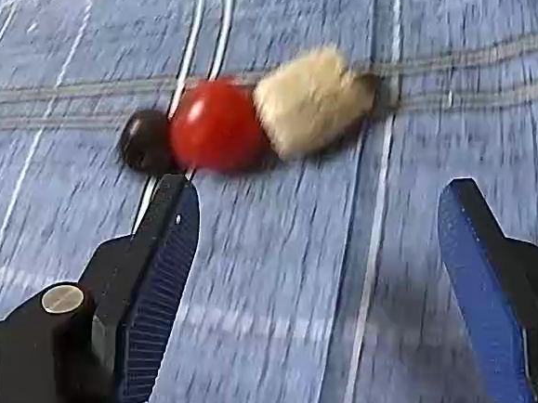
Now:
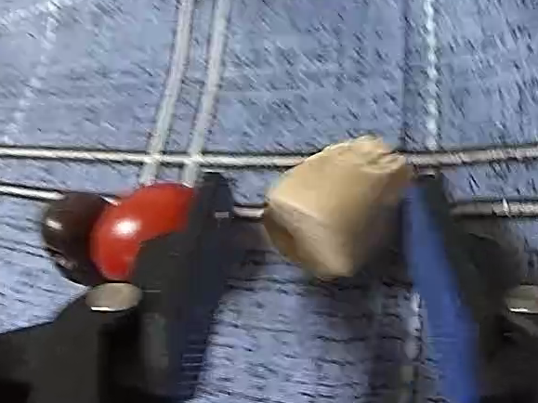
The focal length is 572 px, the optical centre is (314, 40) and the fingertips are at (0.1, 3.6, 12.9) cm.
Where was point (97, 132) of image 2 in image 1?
[135, 68]
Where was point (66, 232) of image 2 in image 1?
[145, 128]
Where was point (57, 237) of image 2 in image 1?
[135, 133]
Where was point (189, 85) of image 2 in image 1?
[208, 26]
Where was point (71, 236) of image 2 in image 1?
[149, 130]
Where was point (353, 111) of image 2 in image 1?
[334, 37]
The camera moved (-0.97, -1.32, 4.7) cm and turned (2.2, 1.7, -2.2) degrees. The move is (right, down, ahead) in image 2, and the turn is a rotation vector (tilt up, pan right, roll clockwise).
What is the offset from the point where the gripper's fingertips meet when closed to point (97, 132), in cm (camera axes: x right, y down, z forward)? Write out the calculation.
Same point in image 1: (135, 68)
Lens distortion: too large to triangulate
Estimated depth ≈ 18.4 cm
Right of the camera ≈ -7.4 cm
Down from the camera ≈ 3.1 cm
Offset = (right, down, depth) − fingertips = (-7.4, 3.1, 18.4) − (0.1, 3.6, 12.9) = (-7.5, -0.5, 5.5) cm
Between the fingers? no
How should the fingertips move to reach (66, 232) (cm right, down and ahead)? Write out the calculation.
Same point in image 1: (145, 128)
Lens distortion: too large to triangulate
Estimated depth ≈ 13.7 cm
Right of the camera ≈ -6.7 cm
Down from the camera ≈ 5.1 cm
Offset = (right, down, depth) − fingertips = (-6.7, 5.1, 13.7) − (0.1, 3.6, 12.9) = (-6.8, 1.5, 0.8) cm
Between the fingers? no
